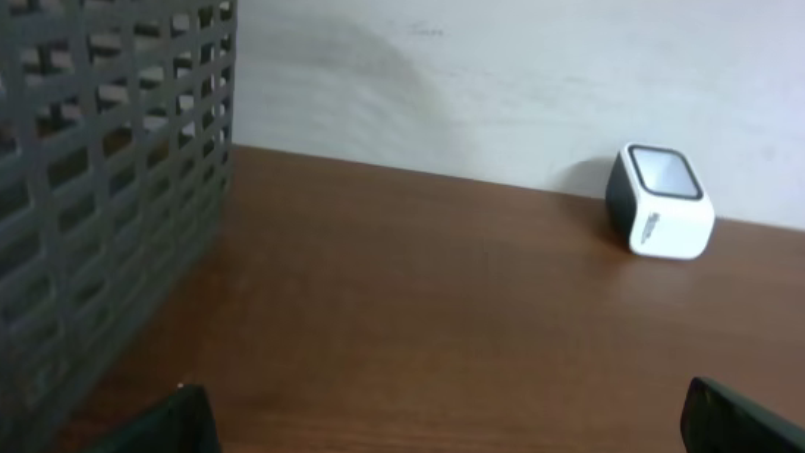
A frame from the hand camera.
lateral/vertical alignment correction for the dark basket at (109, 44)
No need to be exact. Use a full sentence. For a straight-on approach to the dark basket, shift the end effector 0.16 m left and 0.06 m up.
Still short of the dark basket after the jaws advance 0.077 m straight ahead? Yes or no? Yes
